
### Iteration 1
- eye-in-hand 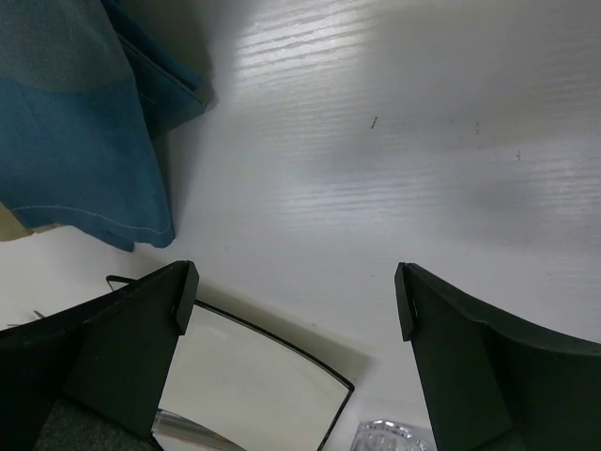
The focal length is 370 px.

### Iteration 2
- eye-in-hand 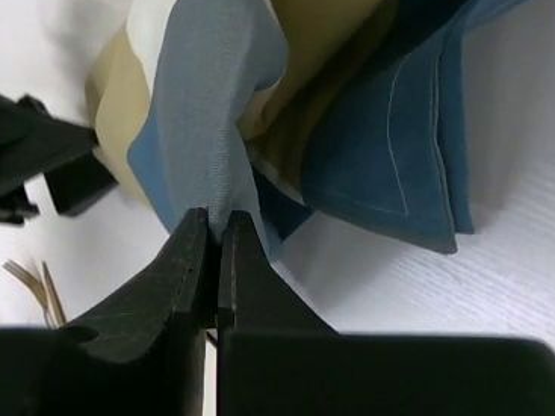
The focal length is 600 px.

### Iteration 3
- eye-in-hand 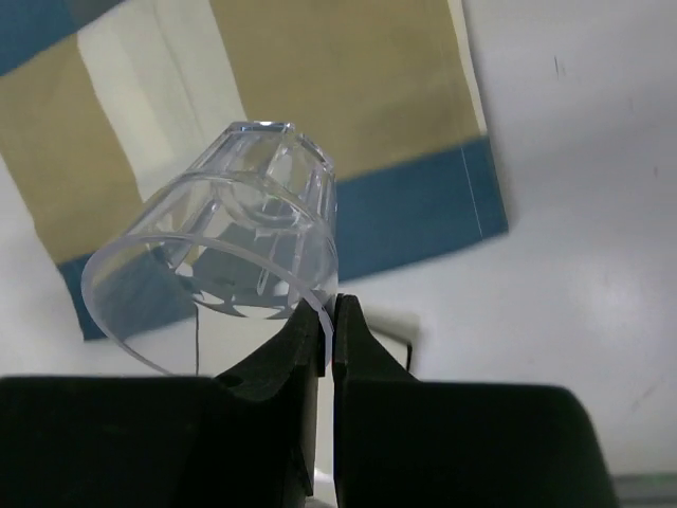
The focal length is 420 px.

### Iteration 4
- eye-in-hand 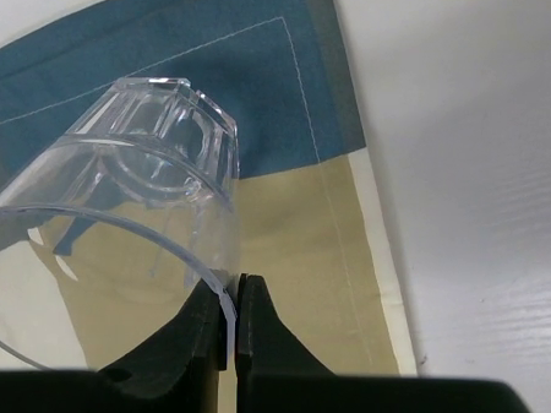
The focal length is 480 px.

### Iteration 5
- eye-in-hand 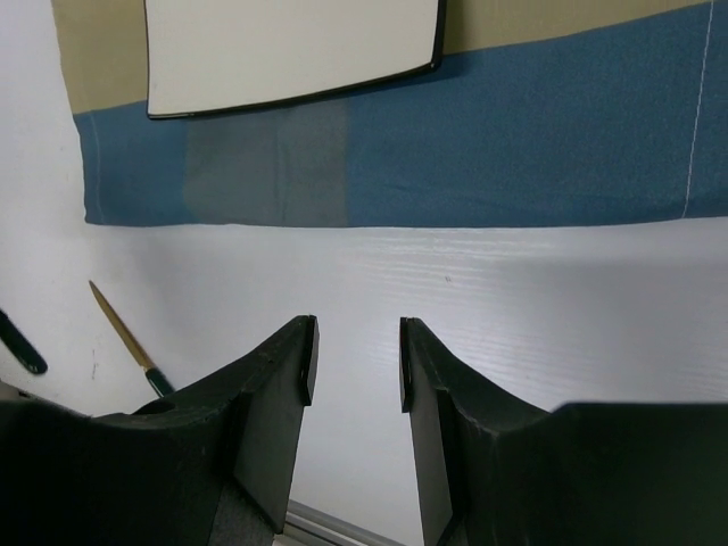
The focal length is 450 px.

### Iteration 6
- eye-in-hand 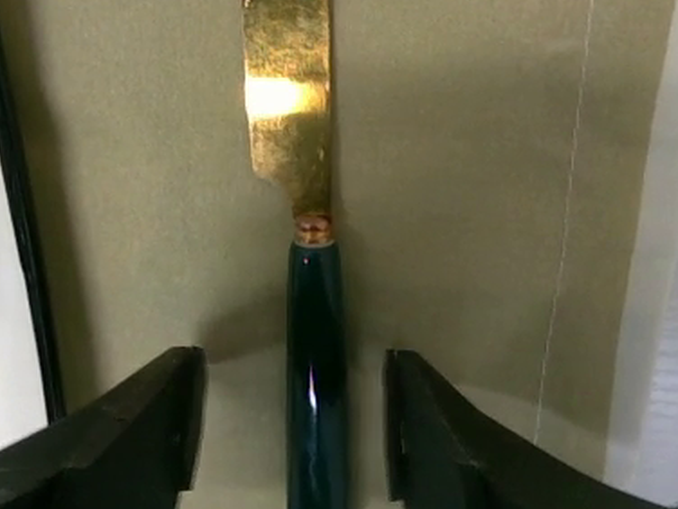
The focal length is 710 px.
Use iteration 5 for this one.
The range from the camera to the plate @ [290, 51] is 0.249 m.
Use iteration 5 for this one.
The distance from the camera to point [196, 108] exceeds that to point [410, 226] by 0.042 m.
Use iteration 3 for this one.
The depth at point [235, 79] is 0.344 m.
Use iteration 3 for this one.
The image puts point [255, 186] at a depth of 0.169 m.
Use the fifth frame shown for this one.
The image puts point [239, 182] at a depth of 0.295 m.
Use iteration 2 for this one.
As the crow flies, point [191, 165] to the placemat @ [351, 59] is 0.120 m.
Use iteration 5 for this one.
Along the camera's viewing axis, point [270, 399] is 0.094 m out.
